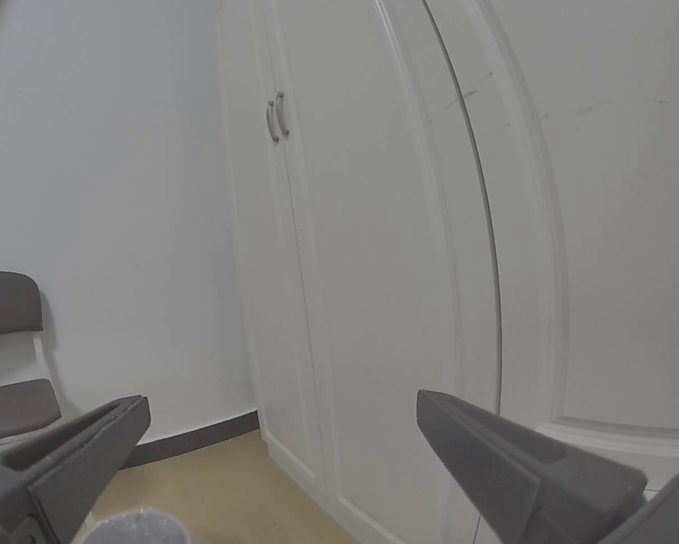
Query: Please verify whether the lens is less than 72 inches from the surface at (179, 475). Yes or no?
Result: Yes.
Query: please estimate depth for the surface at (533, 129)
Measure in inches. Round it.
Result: 10 inches.
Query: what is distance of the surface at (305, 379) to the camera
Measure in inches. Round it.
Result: 26 inches.
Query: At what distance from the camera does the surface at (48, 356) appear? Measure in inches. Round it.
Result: 26 inches.
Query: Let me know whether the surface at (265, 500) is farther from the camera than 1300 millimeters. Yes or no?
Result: No.
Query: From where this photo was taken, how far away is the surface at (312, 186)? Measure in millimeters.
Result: 558 millimeters.
